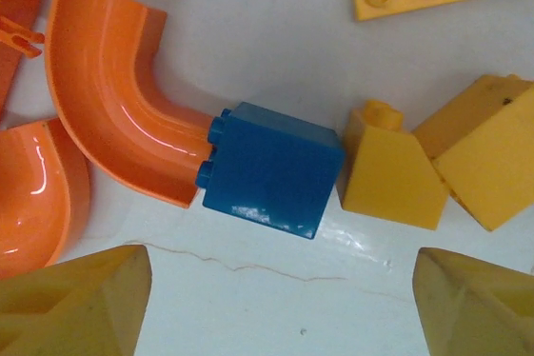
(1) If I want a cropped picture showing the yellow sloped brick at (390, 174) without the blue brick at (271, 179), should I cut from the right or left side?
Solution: Left.
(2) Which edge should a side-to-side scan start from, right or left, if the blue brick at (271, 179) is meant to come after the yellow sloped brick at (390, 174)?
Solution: Right.
